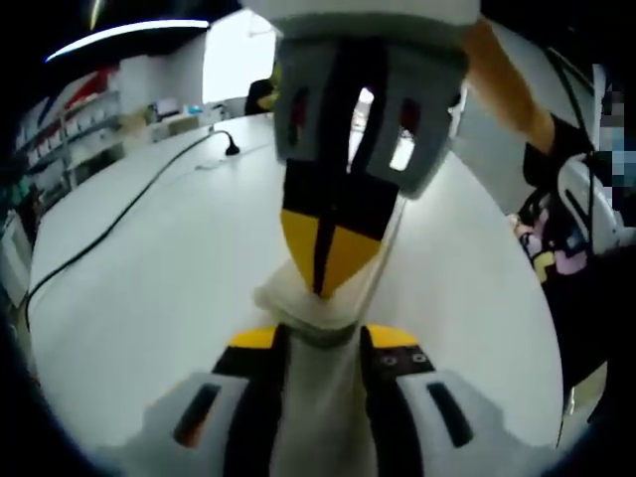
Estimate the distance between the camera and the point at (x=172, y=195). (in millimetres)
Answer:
250
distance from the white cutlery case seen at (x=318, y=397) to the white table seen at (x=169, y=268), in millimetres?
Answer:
157
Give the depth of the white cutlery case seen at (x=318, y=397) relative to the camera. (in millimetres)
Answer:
88
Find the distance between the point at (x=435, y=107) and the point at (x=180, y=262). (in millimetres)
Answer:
206
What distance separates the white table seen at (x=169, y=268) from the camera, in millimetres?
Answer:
146
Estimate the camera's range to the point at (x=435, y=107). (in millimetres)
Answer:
56
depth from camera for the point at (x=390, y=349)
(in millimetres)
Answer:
78
